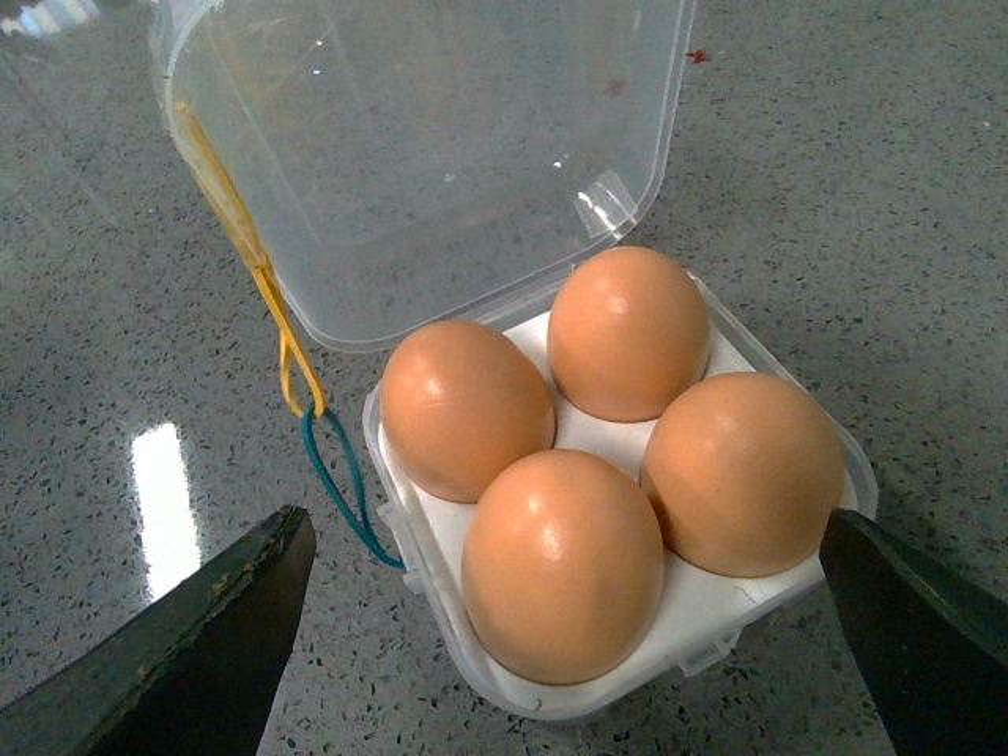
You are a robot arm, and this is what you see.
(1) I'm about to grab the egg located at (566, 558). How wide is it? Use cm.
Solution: 4.0
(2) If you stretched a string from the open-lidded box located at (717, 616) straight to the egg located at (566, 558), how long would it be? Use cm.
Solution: 3.6
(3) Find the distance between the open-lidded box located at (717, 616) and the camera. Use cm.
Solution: 12.4
